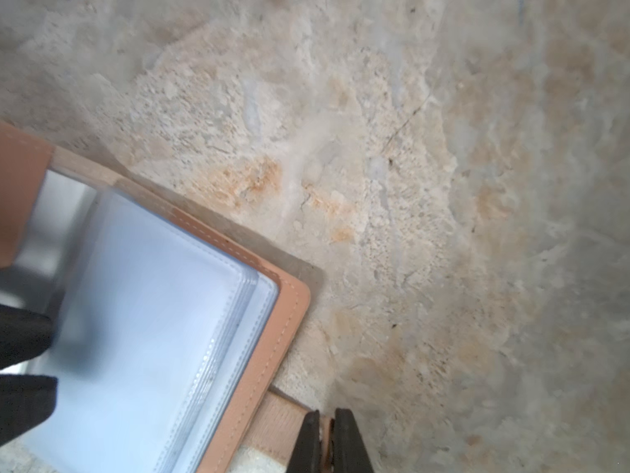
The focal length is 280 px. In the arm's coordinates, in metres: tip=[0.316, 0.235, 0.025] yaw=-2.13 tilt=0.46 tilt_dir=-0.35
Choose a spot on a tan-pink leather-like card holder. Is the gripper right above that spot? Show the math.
Tan-pink leather-like card holder: at (286, 310)
Spot straight below the gripper: (327, 411)
Offset right in the picture ~ -0.015 m
Offset up in the picture ~ 0.035 m
Picture right, in the arm's axes = (cos(yaw), sin(yaw)) = (cos(-2.13), sin(-2.13)) = (-0.531, -0.848)
Picture up, in the arm's axes = (-sin(yaw), cos(yaw)) = (0.848, -0.531)
Move = offset right * picture right + offset up * picture up = -0.015 * (-0.531, -0.848) + 0.035 * (0.848, -0.531) = (0.038, -0.006) m
Target = tip + move = (0.316, 0.235) + (0.038, -0.006) = (0.354, 0.229) m
Distance to move = sqrt(0.038**2 + (-0.006)**2) = 0.038 m
Lined up (within 0.02 m)? 0.038 >= 0.02, so no
